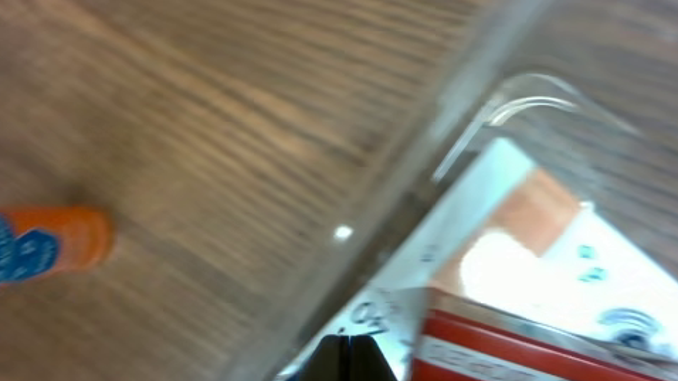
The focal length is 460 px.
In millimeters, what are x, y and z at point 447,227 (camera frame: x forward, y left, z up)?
(175, -41, -14)

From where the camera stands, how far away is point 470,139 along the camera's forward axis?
0.18 m

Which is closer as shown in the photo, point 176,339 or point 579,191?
point 579,191

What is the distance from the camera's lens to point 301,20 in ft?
0.62

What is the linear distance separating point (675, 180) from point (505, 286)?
0.07 meters

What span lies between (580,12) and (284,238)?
14.3 cm

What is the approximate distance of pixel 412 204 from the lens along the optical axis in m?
0.18

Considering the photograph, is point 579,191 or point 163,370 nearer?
point 579,191

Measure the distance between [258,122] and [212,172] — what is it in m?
0.03

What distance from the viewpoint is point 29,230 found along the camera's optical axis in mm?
156

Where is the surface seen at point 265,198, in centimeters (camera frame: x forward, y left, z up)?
(18.8, 3.0, -0.3)

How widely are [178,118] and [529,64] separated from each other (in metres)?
0.14

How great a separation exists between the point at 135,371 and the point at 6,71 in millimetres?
147

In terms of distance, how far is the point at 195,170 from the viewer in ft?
0.63

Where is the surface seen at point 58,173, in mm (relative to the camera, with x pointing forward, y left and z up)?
(202, 124, 8)

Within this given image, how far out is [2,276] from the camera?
0.15 m

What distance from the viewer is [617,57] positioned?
0.555 feet

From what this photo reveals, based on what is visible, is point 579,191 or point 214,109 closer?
point 579,191

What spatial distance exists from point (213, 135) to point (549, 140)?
0.436 ft

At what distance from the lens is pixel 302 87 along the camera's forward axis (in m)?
0.19

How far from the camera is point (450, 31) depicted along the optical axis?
0.18 m
